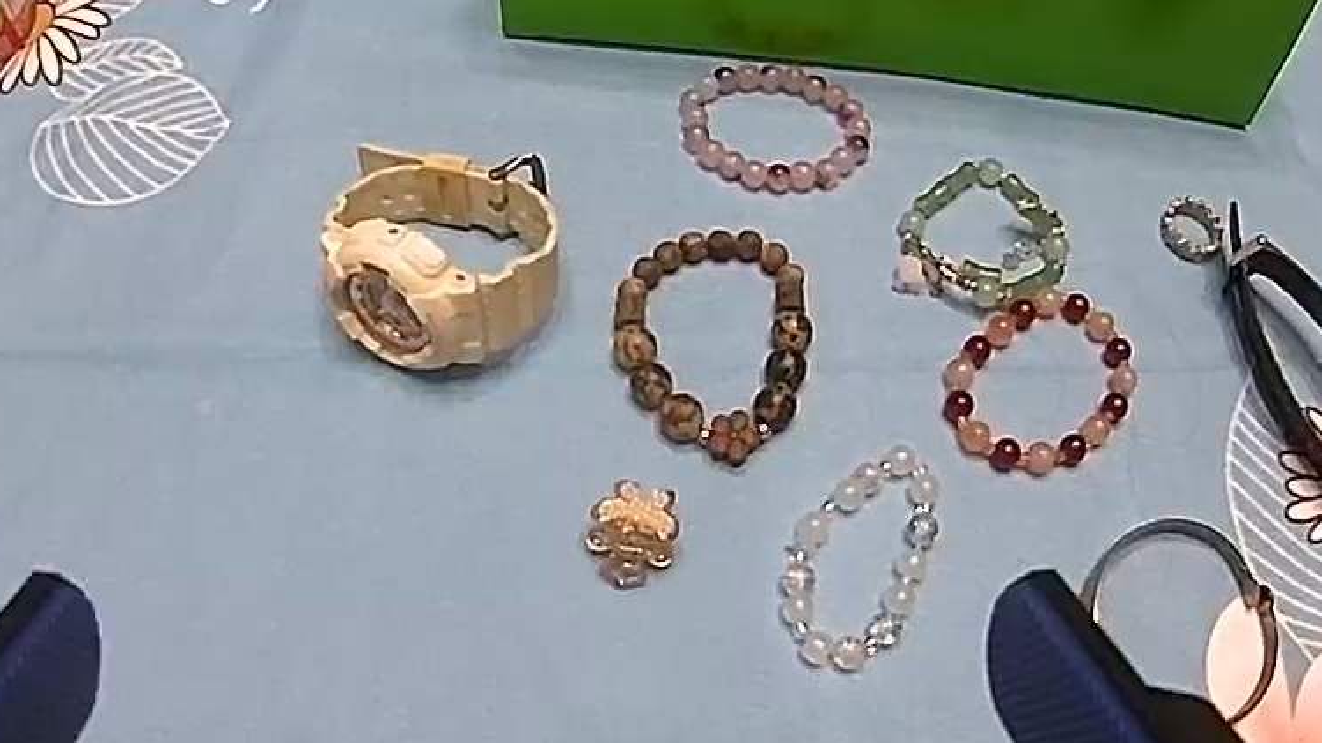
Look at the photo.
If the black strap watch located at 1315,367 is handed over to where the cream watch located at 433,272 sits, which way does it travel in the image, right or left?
Left.

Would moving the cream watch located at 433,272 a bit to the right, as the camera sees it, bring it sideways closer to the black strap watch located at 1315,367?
Yes.

